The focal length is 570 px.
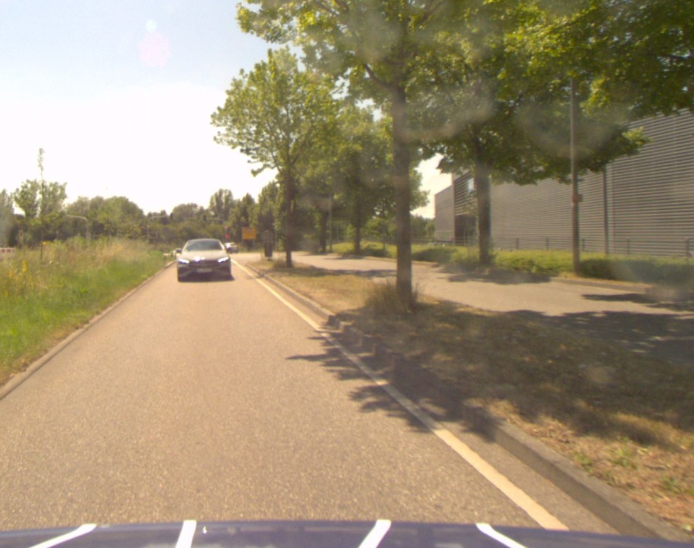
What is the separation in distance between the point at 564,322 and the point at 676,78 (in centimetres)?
579

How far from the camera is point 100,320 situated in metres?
10.2

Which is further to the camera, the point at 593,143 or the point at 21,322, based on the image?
the point at 593,143

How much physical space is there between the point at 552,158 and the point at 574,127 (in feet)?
13.2

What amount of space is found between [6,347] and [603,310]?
9573 millimetres

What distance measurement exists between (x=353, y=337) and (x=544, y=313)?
4.15 meters

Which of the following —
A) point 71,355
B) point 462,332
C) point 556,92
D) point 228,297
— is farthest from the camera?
point 556,92

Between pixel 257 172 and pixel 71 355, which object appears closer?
pixel 71 355

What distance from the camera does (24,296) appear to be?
1183 cm

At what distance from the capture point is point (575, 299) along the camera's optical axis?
12.6 m

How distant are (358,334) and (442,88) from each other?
41.9 feet

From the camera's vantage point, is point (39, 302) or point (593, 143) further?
point (593, 143)

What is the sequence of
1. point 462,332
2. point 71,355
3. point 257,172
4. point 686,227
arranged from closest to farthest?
point 71,355, point 462,332, point 257,172, point 686,227

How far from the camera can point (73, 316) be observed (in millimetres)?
9747

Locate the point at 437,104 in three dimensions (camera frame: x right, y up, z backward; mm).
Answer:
(3015, 6314, -22482)

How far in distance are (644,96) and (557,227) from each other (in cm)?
3024

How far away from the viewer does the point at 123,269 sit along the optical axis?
71.5 ft

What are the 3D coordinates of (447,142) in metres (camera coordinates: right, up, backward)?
(2.98, 4.27, -19.88)

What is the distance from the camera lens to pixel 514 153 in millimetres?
19677

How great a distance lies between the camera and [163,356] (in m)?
7.33

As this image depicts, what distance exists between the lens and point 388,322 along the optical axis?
8.84 metres

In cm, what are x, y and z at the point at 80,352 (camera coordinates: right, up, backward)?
(-380, -116, -758)

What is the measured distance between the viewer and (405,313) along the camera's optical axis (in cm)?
920
